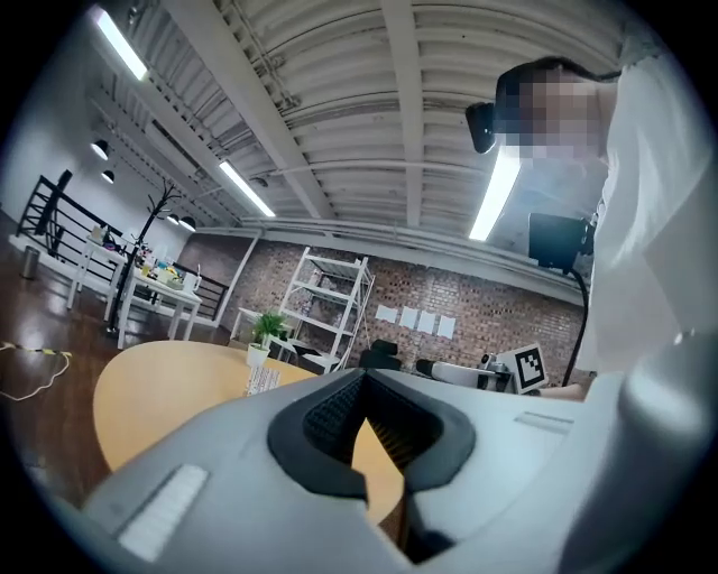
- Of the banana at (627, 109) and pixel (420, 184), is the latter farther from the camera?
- I can't answer that: there isn't a banana in the photo.
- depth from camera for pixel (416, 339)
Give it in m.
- About 2.37 metres.
